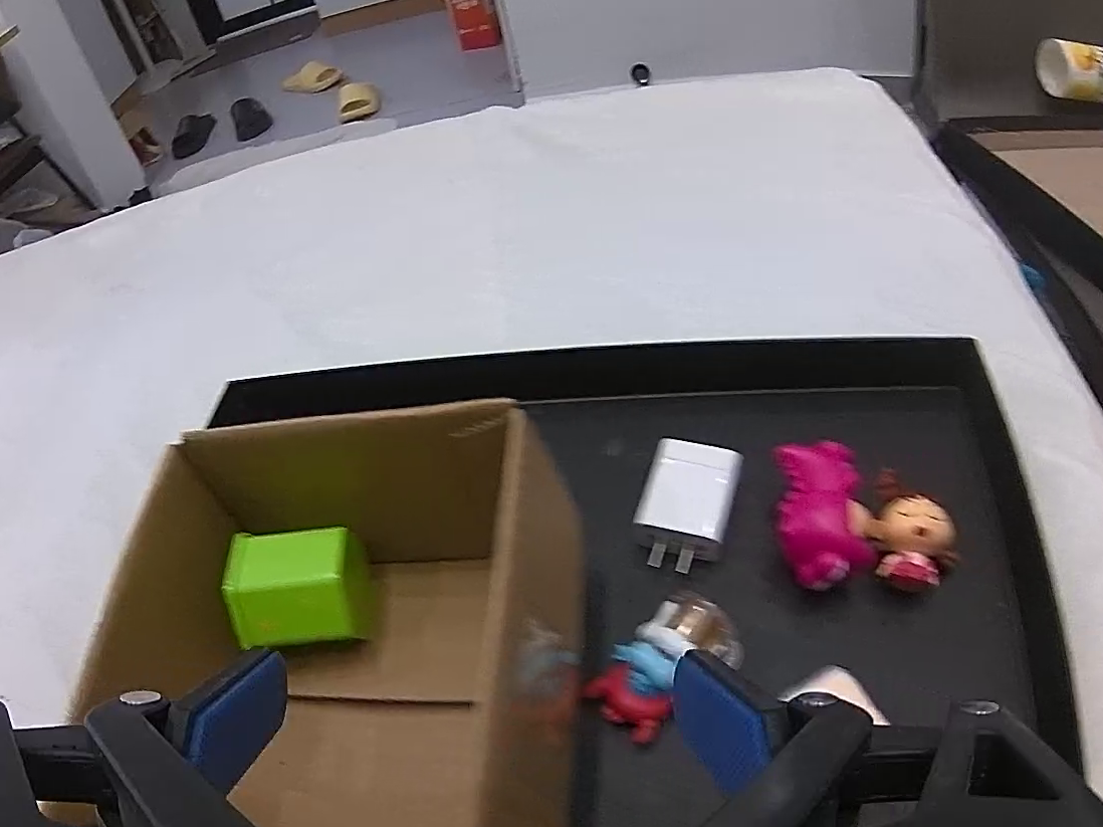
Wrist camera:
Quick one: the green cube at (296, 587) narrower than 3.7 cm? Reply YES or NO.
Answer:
NO
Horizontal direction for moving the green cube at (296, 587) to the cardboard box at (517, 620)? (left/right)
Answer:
right
